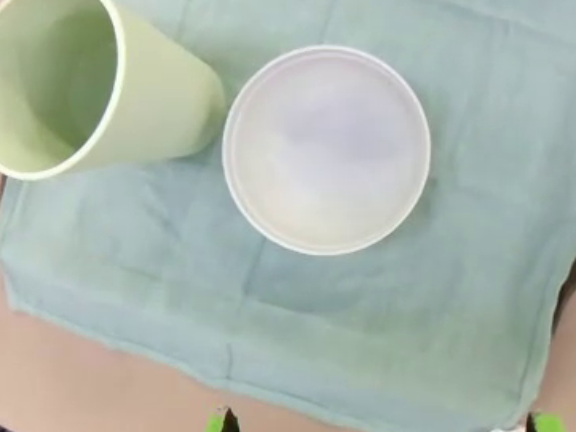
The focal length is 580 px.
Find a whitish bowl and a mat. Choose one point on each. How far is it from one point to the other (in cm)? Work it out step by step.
Whitish bowl: at (324, 149), depth ~ 34.9 cm
Mat: at (497, 15), depth ~ 32.6 cm
Offset across the image ~ 13.4 cm
Depth offset = 34.9 - 32.6 = 2.3 cm
Distance = sqrt(offset across the image**2 + depth offset**2) = sqrt(13.4**2 + 2.3**2) = 13.6 cm
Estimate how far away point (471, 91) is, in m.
0.340
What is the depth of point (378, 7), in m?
0.335
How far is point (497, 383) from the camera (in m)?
0.356
